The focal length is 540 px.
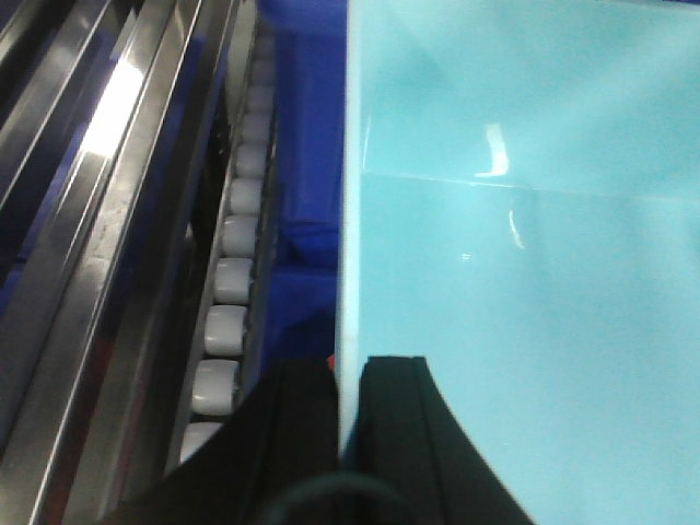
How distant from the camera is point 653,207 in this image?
25.8 cm

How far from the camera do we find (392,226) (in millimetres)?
242

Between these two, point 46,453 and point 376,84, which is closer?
point 376,84

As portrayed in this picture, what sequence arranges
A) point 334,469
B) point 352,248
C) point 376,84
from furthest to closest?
1. point 376,84
2. point 352,248
3. point 334,469

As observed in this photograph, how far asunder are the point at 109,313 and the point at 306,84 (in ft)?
0.595

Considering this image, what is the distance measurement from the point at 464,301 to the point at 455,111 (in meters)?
0.079

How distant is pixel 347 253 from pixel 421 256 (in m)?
0.112

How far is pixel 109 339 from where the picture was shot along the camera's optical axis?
32.9 cm

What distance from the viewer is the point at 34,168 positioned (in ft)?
1.258

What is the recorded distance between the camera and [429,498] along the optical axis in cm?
7.0

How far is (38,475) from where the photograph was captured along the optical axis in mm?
272

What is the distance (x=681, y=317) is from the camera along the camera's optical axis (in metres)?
0.240

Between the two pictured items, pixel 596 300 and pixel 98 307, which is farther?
pixel 98 307

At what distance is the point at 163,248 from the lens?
14.32 inches

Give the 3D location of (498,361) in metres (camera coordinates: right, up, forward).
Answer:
(0.064, -0.049, 0.215)

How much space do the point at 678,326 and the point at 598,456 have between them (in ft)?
0.244

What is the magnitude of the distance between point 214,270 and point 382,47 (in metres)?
0.222

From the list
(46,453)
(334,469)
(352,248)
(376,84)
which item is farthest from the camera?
(46,453)

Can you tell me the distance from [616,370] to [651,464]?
0.118 ft

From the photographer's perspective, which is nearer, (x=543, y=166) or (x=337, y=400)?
(x=337, y=400)

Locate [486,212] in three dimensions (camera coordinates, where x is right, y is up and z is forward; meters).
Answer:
(0.068, 0.012, 0.247)

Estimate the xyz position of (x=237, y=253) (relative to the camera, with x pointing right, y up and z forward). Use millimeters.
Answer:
(-72, -11, 392)

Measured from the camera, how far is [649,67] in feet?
0.681
